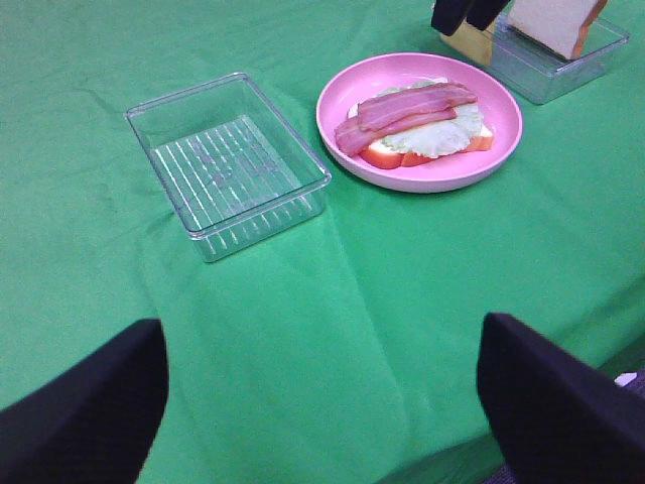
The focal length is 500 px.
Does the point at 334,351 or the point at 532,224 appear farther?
the point at 532,224

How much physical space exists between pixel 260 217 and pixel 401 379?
174 millimetres

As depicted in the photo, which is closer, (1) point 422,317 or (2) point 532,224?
(1) point 422,317

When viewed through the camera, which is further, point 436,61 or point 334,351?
point 436,61

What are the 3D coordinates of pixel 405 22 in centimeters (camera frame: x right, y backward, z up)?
(11.9, -69.9, 27.6)

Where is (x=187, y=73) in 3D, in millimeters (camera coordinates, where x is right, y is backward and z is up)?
(-166, -626, 184)

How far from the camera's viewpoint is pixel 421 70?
58.7 centimetres

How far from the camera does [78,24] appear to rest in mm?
708

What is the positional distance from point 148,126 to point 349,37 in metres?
0.306

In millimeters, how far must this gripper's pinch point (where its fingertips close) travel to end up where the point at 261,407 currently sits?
258

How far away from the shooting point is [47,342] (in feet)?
1.280

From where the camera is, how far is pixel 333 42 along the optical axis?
669 mm

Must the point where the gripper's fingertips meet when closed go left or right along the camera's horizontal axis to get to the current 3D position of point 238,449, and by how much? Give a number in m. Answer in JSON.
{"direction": "left", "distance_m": 0.055}

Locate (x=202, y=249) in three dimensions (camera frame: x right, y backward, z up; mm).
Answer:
(-100, -420, -25)

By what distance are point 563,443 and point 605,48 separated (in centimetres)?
59.8

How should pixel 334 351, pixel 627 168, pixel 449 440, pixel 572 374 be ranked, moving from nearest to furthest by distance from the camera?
pixel 572 374 < pixel 449 440 < pixel 334 351 < pixel 627 168

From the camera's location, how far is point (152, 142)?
1.756 feet

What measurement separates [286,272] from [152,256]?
12.1cm

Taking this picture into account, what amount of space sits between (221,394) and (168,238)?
0.522 ft

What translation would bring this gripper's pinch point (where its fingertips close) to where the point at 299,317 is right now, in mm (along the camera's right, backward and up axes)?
(-16, -280, -46)

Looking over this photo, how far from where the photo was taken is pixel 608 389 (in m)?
0.084

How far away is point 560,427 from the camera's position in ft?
0.281

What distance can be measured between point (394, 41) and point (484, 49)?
12.1 cm

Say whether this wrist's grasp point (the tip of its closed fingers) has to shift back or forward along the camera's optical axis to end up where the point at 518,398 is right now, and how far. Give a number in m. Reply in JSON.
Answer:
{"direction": "back", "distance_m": 0.020}

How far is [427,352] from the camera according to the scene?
380 mm

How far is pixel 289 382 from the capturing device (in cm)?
36.6

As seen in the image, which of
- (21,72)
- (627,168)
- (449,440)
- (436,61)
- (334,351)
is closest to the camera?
(449,440)
